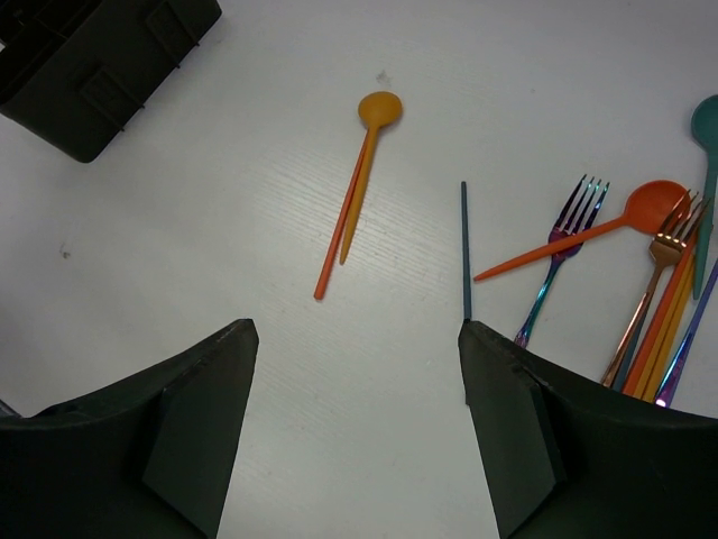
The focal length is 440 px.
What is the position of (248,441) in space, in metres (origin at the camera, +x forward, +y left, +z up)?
(0.352, 0.085, -0.139)

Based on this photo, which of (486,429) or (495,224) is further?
(495,224)

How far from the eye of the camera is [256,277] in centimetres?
39.1

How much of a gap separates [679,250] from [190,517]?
0.379m

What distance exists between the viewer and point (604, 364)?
32.8 cm

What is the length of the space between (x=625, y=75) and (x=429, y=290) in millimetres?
265

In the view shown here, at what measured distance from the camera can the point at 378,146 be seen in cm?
41.0

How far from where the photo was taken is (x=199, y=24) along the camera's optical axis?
1.540 ft

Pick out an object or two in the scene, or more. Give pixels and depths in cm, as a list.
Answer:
- orange stick (337, 241): 38.6 cm
- orange spoon (378, 110): 41.3 cm
- dark thin stick (465, 246): 36.8 cm
- teal spoon (707, 121): 35.8 cm
- iridescent fork (560, 257): 35.3 cm

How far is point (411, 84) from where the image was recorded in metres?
0.424

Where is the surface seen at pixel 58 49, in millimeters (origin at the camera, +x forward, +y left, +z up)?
(371, 251, 185)

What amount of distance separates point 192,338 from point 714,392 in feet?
1.331

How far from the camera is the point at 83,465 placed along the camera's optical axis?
0.058 m

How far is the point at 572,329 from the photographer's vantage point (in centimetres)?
33.8

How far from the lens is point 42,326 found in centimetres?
41.1

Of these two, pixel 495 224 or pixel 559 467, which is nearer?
pixel 559 467

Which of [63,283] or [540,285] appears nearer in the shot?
[540,285]

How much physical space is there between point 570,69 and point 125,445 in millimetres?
459
